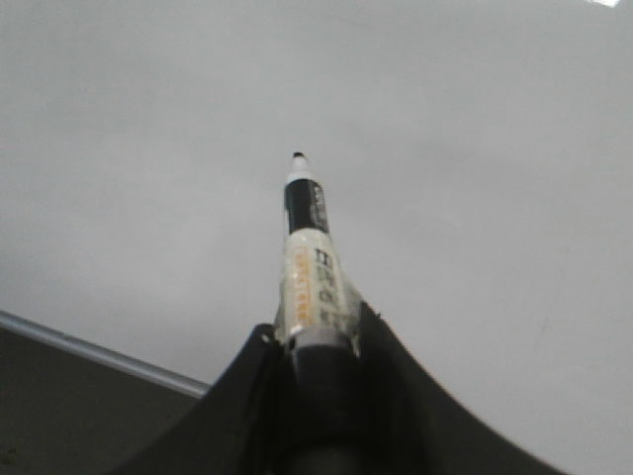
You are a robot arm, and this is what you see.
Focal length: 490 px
- Where along the depth axis is the marker at x=313, y=259, counting from the camera?
- 12.4 cm.
- Next, the distance between point x=420, y=53 and the marker at x=313, y=259.
- 18.7 cm.
- How far is point x=359, y=97 located from point x=475, y=157?
- 7.6 cm.
- Does point x=175, y=300 lie beyond 50 cm of the camera?
- Nope.
- Does point x=537, y=196 fall at a range of less than 60 cm from the camera?
- Yep.
